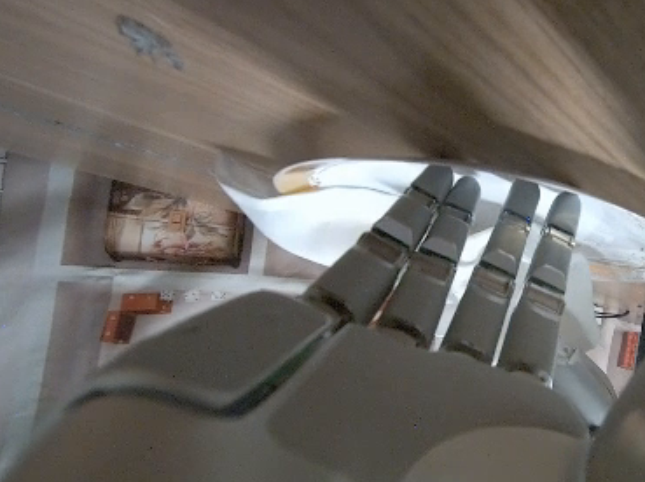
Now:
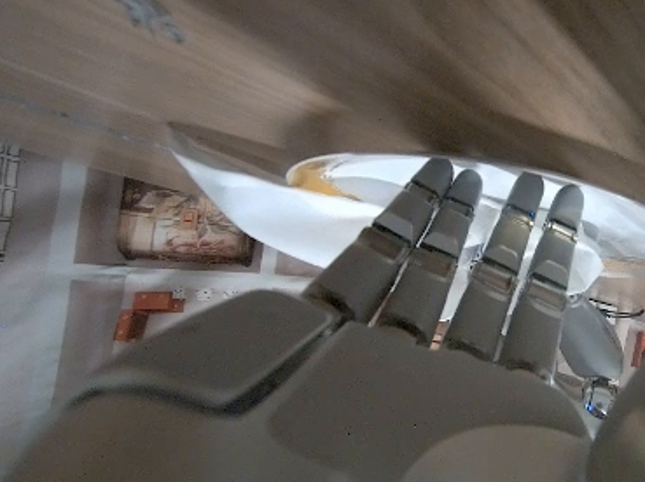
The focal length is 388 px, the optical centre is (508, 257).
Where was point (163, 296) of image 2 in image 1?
[150, 297]
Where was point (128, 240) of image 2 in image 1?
[116, 241]
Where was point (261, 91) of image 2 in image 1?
[252, 110]
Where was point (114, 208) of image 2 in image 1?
[102, 210]
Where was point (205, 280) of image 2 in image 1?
[193, 281]
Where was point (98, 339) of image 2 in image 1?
[85, 340]
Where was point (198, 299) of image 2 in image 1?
[186, 301]
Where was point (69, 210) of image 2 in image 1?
[55, 212]
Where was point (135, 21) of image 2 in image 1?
[138, 50]
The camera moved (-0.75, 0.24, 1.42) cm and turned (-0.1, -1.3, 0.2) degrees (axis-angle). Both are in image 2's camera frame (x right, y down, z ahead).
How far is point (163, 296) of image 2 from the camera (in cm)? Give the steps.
In image 1: (150, 297)
Lens distortion: small
With the camera's turn undone = (150, 297) rotated by (0.1, 1.3, -0.2) degrees = (166, 297)
Shift in x = 166 - 163 = 3 px, too small to triangulate
Estimated depth ~ 47.9 cm
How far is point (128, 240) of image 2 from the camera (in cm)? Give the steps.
In image 1: (116, 241)
Lens distortion: small
With the camera's turn undone = (116, 241) rotated by (0.1, 1.3, -0.2) degrees = (133, 242)
Shift in x = 133 - 128 = 5 px, too small to triangulate
Estimated depth ~ 45.7 cm
